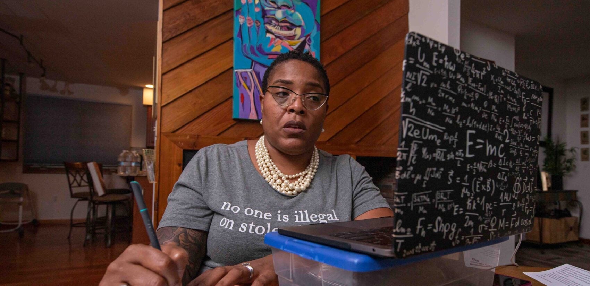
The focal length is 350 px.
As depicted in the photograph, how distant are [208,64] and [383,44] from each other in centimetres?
122

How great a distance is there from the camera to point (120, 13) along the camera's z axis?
3.48 meters

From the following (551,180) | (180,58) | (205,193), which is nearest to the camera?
(205,193)

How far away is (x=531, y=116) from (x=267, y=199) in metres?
0.65

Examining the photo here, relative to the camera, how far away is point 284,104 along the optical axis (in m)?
1.01

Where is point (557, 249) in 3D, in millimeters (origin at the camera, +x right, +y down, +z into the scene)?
(3532, 1438, 4656)

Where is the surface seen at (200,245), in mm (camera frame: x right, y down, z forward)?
(-246, 268, 902)

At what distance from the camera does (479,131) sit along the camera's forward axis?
0.45 metres

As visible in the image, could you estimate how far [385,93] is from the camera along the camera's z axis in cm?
233

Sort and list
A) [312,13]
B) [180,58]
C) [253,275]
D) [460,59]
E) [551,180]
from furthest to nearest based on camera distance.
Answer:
[551,180] → [312,13] → [180,58] → [253,275] → [460,59]

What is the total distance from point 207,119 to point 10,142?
5.60m

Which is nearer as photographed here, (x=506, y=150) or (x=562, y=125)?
(x=506, y=150)

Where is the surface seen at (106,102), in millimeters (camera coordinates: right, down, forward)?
(-3653, -786, 6703)

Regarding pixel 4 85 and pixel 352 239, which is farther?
pixel 4 85

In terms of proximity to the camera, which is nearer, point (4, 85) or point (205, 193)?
point (205, 193)

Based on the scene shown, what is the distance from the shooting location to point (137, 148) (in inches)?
274

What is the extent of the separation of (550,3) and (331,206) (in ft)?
11.2

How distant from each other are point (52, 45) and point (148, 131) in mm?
1696

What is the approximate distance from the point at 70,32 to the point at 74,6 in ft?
2.52

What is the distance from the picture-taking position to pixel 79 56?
4840 mm

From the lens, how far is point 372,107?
2.28m

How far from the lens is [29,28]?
3949 millimetres

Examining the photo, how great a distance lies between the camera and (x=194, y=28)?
1.78 metres
